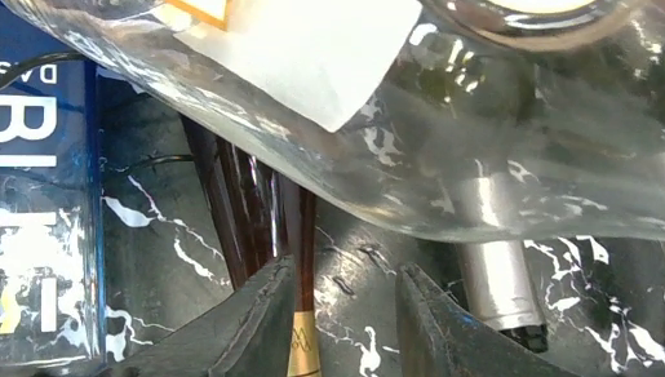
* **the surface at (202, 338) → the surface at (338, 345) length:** 18.3 centimetres.
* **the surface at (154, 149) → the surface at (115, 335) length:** 9.5 centimetres.
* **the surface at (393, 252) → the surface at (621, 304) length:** 11.8 centimetres.
